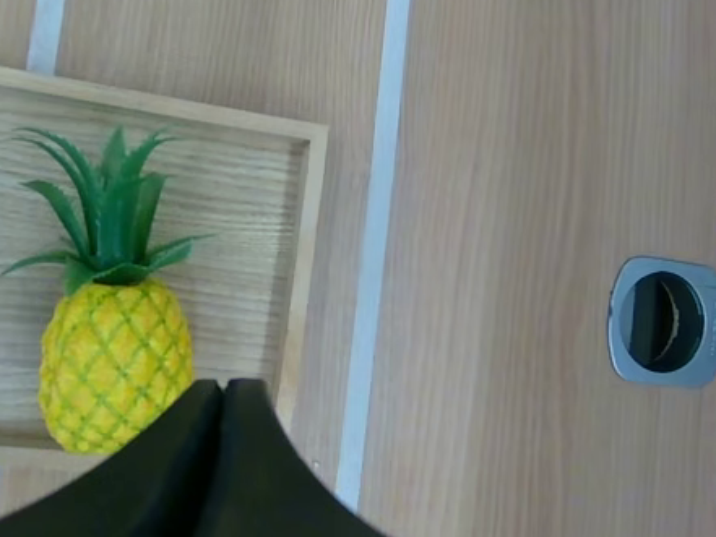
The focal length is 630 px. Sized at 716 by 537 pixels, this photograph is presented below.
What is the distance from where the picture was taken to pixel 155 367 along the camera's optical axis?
223 millimetres

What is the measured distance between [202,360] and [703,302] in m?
0.278

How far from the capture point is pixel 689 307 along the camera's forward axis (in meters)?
0.370

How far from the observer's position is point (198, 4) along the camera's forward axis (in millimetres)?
284

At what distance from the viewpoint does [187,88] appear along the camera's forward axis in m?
0.283

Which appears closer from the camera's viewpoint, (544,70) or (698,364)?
(544,70)

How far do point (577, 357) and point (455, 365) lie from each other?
0.230ft

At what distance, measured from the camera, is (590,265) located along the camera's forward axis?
0.349 metres

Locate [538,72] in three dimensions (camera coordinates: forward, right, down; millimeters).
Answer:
(338, 95, -105)

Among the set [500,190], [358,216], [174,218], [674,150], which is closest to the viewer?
[174,218]

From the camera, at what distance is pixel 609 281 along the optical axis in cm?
35.3

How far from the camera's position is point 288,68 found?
297mm

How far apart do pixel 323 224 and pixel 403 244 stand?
42mm

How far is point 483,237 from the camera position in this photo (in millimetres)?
330

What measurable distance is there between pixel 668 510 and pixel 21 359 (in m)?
0.343

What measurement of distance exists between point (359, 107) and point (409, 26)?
1.99 inches

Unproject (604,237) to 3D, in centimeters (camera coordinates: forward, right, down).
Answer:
(35.1, 13.2, -1.7)

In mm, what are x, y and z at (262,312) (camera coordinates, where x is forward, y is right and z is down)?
(288, -44, 20)

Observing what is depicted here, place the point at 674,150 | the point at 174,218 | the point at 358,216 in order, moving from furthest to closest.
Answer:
the point at 674,150
the point at 358,216
the point at 174,218

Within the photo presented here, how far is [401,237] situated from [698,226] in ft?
0.583

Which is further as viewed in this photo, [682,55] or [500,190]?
[682,55]

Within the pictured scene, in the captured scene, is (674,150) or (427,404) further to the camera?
(674,150)

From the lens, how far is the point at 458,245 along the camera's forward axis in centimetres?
32.6
